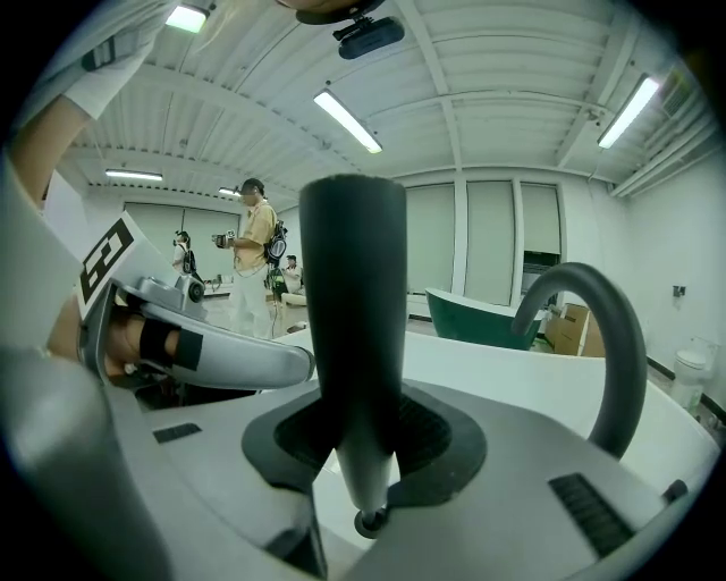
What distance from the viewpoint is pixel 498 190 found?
2.227 meters

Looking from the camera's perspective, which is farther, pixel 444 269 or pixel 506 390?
pixel 444 269

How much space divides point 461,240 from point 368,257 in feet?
10.198

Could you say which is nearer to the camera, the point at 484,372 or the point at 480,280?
the point at 484,372

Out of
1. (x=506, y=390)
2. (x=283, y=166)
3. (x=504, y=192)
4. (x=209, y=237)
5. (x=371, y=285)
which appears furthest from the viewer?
(x=209, y=237)

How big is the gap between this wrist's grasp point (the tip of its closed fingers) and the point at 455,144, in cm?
297.8

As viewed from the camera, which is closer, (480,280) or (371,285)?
(371,285)

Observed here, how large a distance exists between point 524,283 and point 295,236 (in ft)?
17.880

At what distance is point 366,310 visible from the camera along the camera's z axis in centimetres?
6.3

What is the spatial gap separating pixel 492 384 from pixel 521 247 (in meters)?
2.659

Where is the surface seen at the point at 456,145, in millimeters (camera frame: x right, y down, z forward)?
(1286, -2044, 1810)

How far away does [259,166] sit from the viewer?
258.2cm

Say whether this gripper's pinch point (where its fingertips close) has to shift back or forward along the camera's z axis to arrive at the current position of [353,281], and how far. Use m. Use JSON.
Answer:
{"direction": "back", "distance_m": 0.045}

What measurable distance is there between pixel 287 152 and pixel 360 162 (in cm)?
132.4

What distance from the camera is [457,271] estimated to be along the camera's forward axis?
2.668 meters

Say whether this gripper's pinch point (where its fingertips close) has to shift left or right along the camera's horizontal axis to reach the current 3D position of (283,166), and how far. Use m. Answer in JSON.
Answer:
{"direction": "left", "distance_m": 1.610}

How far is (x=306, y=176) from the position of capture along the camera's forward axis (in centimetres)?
322.1

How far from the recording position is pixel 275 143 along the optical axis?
202.7cm

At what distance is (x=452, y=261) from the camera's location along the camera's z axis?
9.243ft

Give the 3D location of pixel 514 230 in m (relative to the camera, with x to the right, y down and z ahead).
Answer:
(2.445, -0.977, 2.193)

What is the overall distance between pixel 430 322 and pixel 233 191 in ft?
15.832

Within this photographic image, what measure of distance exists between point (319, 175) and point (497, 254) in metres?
3.784

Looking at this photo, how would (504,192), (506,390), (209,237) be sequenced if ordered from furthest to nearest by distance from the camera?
(209,237) > (504,192) > (506,390)

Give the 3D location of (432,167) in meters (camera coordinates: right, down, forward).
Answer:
(1.173, -2.148, 2.488)

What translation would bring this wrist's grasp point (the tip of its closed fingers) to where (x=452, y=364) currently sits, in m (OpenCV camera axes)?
(0.378, 0.267, 0.547)

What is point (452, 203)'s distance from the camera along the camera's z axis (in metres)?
2.685

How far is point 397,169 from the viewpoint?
280.4 cm
